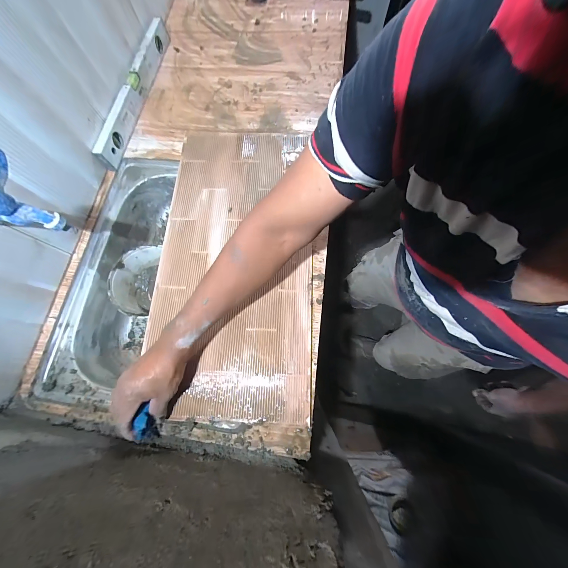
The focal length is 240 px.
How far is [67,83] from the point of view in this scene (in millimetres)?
451

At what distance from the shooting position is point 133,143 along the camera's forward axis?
1.922ft

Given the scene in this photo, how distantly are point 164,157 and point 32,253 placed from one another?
0.328 m

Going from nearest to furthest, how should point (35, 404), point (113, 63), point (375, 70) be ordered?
point (375, 70), point (35, 404), point (113, 63)

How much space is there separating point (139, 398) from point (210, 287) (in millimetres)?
181

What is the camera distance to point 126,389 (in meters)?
0.327

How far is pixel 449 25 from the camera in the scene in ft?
0.467

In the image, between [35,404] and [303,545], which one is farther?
[35,404]

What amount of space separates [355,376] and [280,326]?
1.054 m

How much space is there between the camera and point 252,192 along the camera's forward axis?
510mm

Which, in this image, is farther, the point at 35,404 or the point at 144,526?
the point at 35,404

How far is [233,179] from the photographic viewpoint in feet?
1.741

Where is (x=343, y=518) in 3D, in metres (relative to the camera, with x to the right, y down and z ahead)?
(0.074, 0.291, 0.297)

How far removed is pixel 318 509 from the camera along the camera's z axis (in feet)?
0.919

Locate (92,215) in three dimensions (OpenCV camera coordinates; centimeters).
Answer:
(-42.4, -15.2, 53.2)

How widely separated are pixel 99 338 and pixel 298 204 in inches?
20.35

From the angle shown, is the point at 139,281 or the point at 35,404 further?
the point at 139,281

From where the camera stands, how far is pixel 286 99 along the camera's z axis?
598mm

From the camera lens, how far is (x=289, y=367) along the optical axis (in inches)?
16.10

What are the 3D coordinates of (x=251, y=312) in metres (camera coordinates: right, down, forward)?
(-0.060, 0.052, 0.437)

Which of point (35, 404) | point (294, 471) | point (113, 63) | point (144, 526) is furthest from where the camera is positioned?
point (113, 63)

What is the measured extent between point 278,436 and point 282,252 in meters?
0.299

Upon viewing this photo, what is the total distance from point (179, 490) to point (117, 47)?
867 mm
